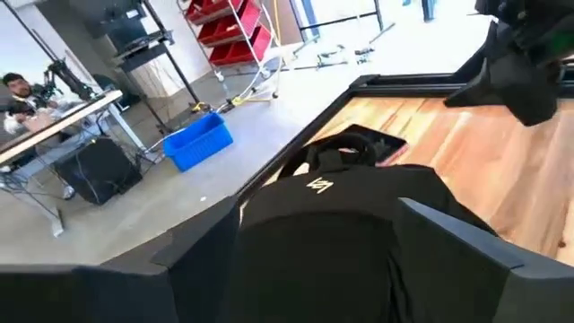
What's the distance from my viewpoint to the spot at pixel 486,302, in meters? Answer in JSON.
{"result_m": 0.061}
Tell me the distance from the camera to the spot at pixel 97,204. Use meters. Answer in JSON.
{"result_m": 2.737}
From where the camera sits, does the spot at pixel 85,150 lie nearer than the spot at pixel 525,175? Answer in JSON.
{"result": false}
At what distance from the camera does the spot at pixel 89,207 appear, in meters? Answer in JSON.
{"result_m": 2.760}
